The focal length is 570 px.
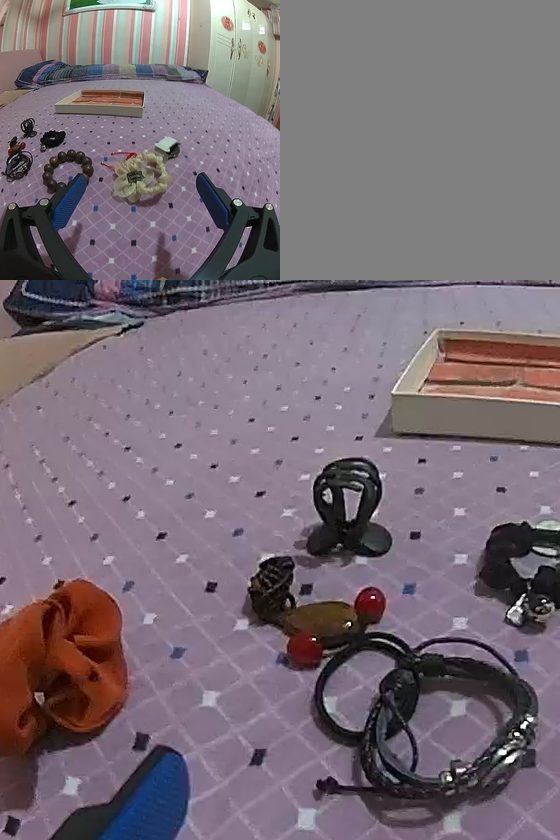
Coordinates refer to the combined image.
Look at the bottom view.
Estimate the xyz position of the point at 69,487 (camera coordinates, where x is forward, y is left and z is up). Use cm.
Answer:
(46.6, 18.4, 6.2)

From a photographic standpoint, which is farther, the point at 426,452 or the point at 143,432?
the point at 143,432

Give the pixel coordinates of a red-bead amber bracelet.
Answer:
(321, 614)

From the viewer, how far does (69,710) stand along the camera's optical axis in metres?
0.230

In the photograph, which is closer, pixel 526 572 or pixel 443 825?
pixel 443 825

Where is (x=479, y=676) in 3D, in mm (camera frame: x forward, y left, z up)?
(217, -80, -48)

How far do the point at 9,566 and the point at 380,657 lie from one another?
27.3 cm

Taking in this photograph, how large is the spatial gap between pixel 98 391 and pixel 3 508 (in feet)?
1.062

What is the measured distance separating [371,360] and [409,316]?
10.39 inches

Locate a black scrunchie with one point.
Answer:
(542, 555)

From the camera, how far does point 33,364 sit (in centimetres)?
95.4

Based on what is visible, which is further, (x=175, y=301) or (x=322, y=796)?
(x=175, y=301)

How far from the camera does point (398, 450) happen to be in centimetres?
42.4

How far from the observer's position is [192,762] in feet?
0.723

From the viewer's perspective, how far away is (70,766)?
228 mm

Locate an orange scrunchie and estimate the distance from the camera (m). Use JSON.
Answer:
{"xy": [49, 667], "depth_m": 0.215}

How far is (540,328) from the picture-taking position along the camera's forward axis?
709mm

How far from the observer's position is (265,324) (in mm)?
928

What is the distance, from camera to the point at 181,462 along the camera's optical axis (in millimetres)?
466

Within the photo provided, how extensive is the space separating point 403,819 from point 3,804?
0.575 feet
